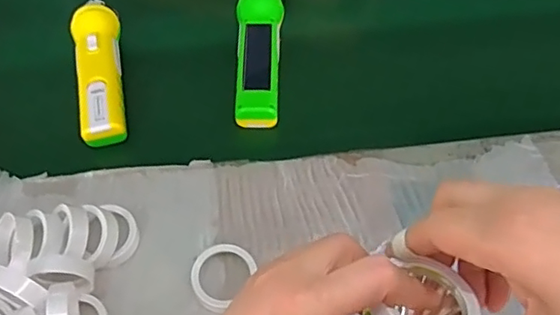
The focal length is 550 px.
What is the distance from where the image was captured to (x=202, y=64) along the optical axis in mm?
782

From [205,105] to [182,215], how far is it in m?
0.327

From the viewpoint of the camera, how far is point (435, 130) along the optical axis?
66.6 centimetres

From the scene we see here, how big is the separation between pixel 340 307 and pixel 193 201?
10.31 inches

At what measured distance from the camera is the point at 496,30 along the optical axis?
64.9 cm

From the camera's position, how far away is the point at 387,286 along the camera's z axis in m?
0.252

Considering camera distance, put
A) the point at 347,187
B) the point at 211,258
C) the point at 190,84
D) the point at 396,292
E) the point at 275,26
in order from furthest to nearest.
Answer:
the point at 190,84
the point at 275,26
the point at 347,187
the point at 211,258
the point at 396,292

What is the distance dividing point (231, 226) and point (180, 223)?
45 mm

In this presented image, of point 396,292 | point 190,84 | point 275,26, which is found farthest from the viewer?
point 190,84

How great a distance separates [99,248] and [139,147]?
358 millimetres

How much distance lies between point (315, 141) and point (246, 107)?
0.173 m

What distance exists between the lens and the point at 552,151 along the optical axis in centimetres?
51.8

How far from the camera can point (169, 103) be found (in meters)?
0.790

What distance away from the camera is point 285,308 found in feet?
0.826

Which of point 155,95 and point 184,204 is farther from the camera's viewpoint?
point 155,95

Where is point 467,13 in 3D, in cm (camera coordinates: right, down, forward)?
(22.3, -17.2, 66.5)

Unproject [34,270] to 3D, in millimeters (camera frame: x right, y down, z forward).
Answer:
(-183, 84, 402)

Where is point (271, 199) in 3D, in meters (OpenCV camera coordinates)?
(-0.009, 0.038, 0.488)

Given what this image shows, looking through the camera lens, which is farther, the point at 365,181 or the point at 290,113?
the point at 290,113

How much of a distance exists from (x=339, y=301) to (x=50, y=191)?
0.341 m

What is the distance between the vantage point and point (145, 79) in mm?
786

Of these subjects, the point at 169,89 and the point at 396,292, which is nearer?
the point at 396,292

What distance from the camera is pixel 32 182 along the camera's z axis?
50.0 centimetres
